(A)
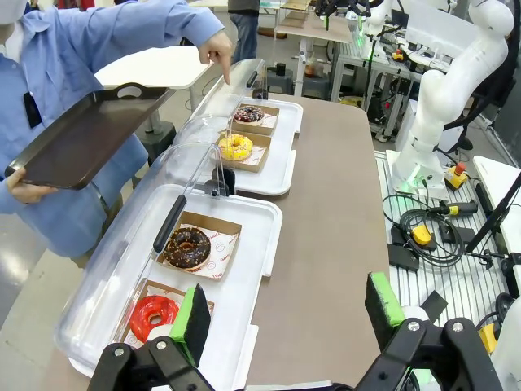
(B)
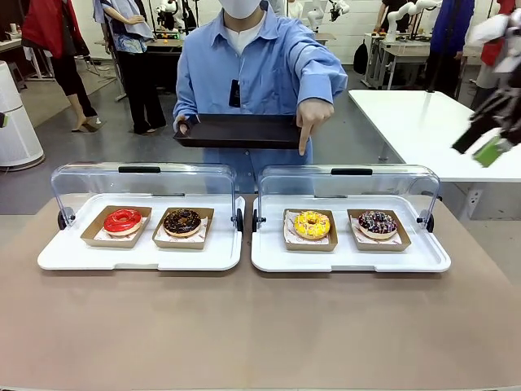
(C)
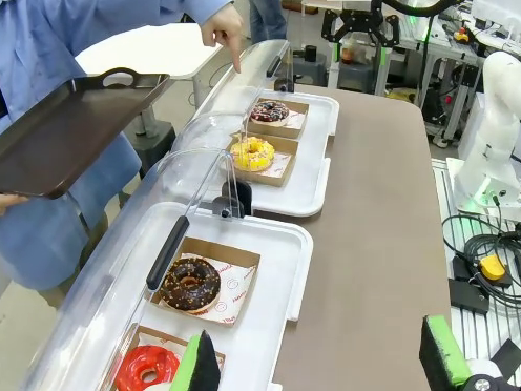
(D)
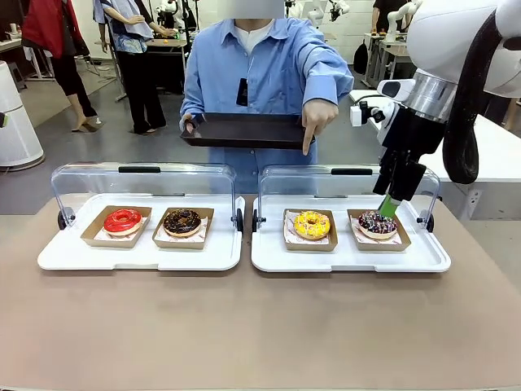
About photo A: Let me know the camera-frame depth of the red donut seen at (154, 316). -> 18 inches
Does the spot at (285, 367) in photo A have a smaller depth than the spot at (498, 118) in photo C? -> yes
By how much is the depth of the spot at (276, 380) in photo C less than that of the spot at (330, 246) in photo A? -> 5 inches
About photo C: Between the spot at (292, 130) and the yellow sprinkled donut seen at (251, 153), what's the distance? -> 5 inches
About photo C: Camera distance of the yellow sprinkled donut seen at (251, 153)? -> 31 inches
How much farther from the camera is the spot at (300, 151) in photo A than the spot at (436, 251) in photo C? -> 8 inches
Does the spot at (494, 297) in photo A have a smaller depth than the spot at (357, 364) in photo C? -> no
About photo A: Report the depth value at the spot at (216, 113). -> 24 inches
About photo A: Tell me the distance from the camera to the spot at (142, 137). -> 67 inches
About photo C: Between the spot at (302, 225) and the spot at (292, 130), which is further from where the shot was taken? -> the spot at (292, 130)
